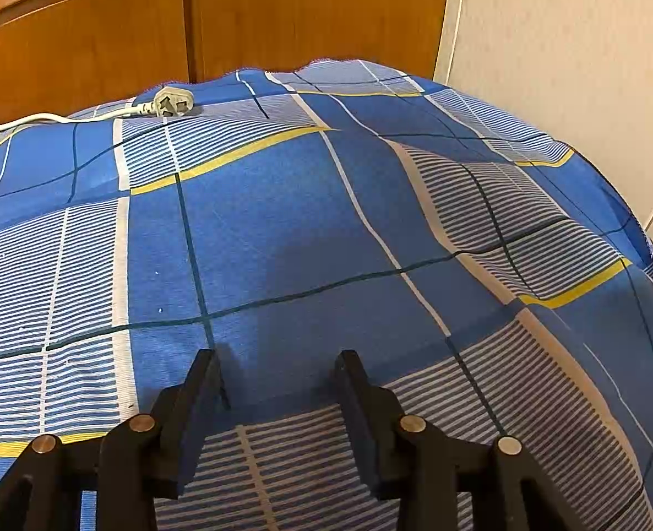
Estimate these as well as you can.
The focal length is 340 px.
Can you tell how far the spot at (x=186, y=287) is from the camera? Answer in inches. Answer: 5.6 in.
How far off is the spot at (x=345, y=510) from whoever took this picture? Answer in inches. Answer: 3.4 in.
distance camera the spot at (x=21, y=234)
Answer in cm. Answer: 14.7 cm.
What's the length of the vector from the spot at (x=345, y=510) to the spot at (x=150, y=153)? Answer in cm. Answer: 22.7 cm.
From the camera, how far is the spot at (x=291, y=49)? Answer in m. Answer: 0.380 m.
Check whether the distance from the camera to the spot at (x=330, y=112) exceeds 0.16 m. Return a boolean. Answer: True
